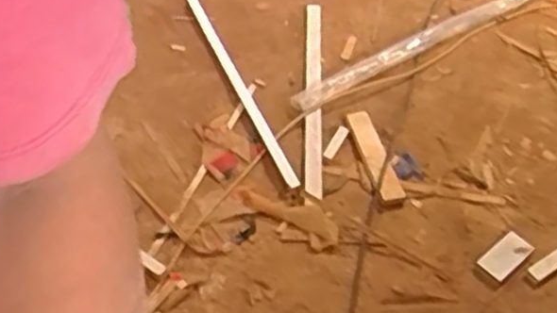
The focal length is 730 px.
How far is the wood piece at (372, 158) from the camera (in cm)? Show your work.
Edge pixels: (353, 112), (396, 205)
Physical span ≈ 20.2 cm
Apparent span = √((396 − 353)² + (205 − 112)²) = 102 px
Depth = focal length × physical span ÷ apparent span = 730 × 20.2 ÷ 102 = 144.6 cm
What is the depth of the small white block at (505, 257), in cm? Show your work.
Edge pixels: (486, 274), (523, 238)
Physical span ≈ 9.0 cm
Apparent span = √((523 − 486)² + (274 − 238)²) = 52 px
Depth = focal length × physical span ÷ apparent span = 730 × 9.0 ÷ 52 = 126.3 cm
